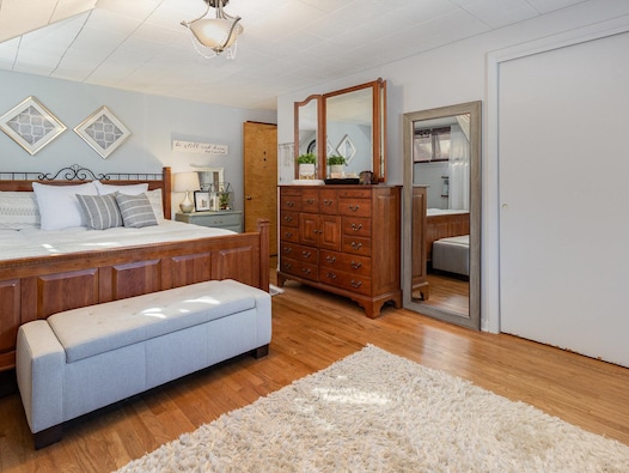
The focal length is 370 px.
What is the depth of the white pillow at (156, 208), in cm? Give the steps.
Edges: (152, 190), (165, 220)
Real size ~ 37.3 cm
Size in the image = sqrt((165 - 152)**2 + (220 - 190)**2) = 33 px
Depth = focal length * real size / size in the image = 370 * 37.3 / 33 = 418.2 cm
